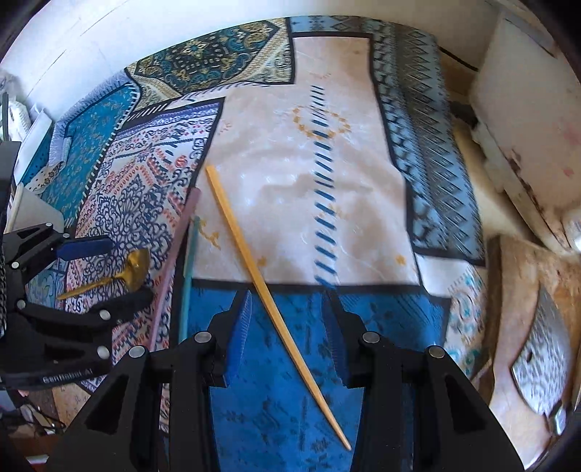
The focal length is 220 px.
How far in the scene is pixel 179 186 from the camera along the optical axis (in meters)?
0.172

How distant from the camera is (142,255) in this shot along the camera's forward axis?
0.511 feet

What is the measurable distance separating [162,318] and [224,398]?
0.073 m

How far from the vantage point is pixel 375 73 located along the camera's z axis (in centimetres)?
18.1

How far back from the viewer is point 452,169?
0.157 meters

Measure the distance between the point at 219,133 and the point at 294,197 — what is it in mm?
104

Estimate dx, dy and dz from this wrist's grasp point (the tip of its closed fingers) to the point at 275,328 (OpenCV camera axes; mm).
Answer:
(-7, 19, 3)

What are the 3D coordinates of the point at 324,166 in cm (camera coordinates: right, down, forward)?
(3.1, -5.6, 16.4)

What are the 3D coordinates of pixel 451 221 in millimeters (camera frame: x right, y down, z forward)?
(134, -15, 142)

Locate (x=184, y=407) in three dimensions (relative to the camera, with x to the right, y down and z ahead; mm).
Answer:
(-27, 46, 44)

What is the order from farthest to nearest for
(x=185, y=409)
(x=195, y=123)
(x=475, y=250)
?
(x=195, y=123) → (x=475, y=250) → (x=185, y=409)

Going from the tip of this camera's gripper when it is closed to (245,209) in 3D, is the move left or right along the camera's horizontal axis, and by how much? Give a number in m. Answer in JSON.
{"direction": "left", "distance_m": 0.029}

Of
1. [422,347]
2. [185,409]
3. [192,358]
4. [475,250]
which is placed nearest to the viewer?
[185,409]

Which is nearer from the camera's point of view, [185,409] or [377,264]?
[185,409]

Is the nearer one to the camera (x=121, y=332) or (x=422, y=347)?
(x=422, y=347)

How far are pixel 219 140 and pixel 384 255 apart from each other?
0.167 meters

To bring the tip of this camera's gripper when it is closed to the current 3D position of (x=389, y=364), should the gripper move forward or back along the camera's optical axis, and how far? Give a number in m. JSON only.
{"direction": "back", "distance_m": 0.069}

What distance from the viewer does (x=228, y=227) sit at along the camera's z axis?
0.157 meters

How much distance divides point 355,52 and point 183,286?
11.58 inches

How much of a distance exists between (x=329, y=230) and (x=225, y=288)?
7.9cm

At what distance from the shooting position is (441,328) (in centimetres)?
11.9

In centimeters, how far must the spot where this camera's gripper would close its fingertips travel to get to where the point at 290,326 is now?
1.8

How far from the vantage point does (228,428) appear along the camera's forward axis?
11.2 centimetres

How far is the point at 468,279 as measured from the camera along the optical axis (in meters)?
0.120

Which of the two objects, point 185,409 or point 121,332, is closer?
point 185,409

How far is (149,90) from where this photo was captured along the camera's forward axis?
0.796 feet

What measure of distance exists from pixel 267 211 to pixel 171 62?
0.875 ft
